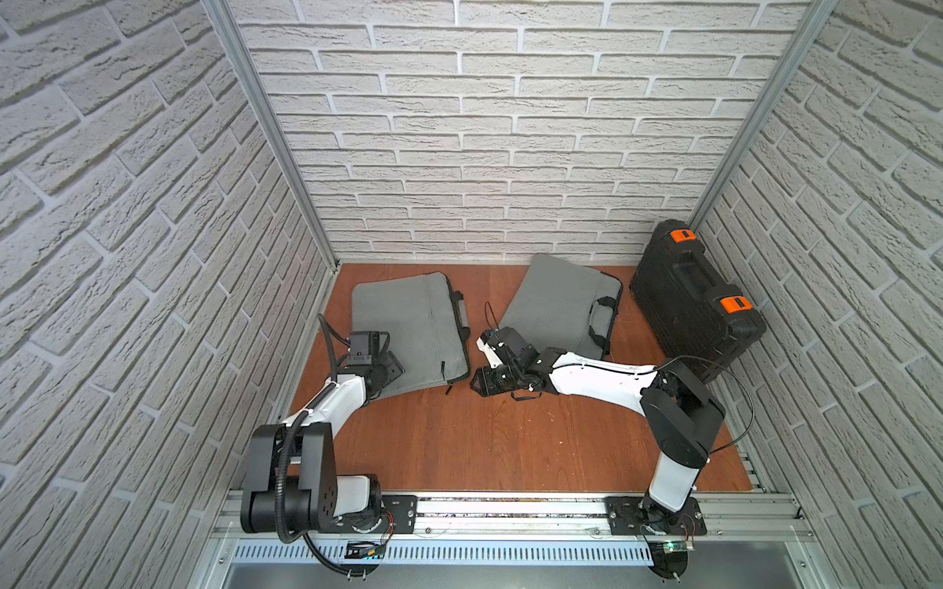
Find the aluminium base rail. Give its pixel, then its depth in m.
(536, 518), 0.767 m
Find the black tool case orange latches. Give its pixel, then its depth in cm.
(695, 316), 85.5 cm
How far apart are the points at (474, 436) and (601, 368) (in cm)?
42.4
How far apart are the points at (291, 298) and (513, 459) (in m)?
0.749
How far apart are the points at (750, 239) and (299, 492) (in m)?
1.091
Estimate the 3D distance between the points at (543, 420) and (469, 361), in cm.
24.7
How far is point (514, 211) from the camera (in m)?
1.116
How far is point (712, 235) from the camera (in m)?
1.061
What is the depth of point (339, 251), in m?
1.241
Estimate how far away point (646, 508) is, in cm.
68.9
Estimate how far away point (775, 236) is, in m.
0.829
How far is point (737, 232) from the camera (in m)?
0.950
